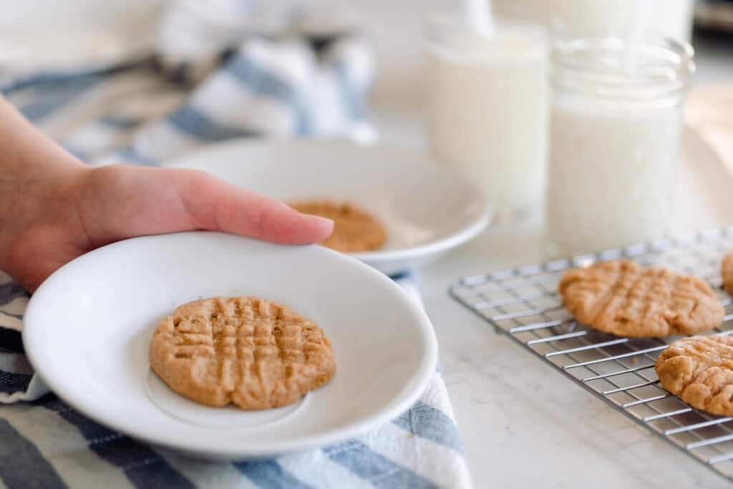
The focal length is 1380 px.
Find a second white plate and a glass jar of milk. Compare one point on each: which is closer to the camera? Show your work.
Second white plate: pixel (363, 182), depth ≈ 76.9 cm
Glass jar of milk: pixel (613, 142), depth ≈ 66.2 cm
Compare the depths: 66.2 < 76.9
Answer: glass jar of milk
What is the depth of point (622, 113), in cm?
65.9
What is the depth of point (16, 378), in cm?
54.4
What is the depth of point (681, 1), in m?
0.770
